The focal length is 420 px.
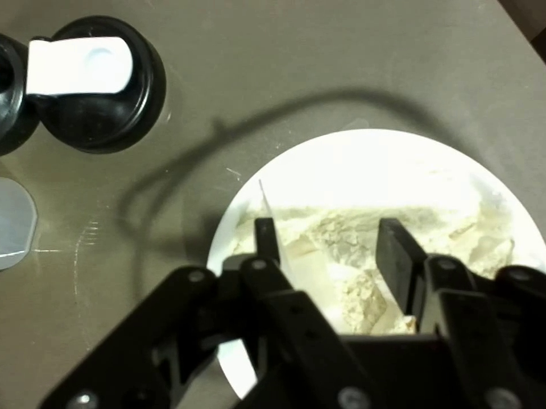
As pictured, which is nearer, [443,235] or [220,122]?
[443,235]

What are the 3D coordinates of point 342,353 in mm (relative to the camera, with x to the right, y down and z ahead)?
(13, 29, 80)

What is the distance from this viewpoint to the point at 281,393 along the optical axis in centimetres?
8.1

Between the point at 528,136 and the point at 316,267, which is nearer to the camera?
the point at 316,267

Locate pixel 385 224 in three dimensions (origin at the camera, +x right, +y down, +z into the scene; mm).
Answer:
(44, 8, 166)

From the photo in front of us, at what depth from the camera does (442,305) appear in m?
0.102

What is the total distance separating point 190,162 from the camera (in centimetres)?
29.3

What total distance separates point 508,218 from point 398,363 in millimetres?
140

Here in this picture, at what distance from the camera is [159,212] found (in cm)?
29.5

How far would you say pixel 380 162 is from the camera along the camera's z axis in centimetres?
21.0

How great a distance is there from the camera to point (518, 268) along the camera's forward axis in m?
0.126

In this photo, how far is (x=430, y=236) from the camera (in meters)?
0.209

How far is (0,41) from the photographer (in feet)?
0.968

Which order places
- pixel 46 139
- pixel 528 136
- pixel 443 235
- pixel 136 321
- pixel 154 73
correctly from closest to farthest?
pixel 136 321 < pixel 443 235 < pixel 528 136 < pixel 154 73 < pixel 46 139

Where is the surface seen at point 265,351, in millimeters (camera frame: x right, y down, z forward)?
(-2, 36, 101)

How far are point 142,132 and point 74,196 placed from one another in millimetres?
72

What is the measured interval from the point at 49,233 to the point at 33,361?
97 mm

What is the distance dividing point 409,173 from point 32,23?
0.305 meters

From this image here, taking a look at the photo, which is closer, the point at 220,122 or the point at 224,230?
the point at 224,230

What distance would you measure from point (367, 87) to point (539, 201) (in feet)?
0.410

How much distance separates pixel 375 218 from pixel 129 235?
178 mm

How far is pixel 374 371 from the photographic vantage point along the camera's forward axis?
8.7 cm

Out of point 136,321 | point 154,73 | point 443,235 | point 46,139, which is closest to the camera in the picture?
point 136,321
